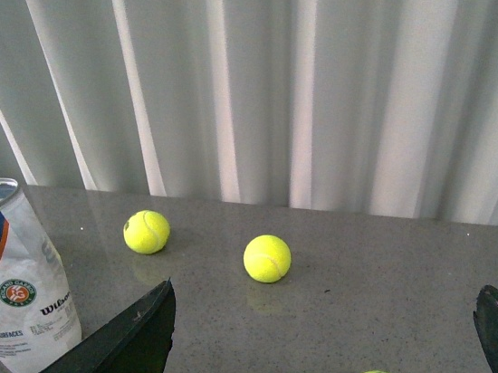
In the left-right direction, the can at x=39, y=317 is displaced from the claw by 24.2 centimetres to the left.
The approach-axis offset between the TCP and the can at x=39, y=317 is 16.2 centimetres.
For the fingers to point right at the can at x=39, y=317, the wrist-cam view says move down.
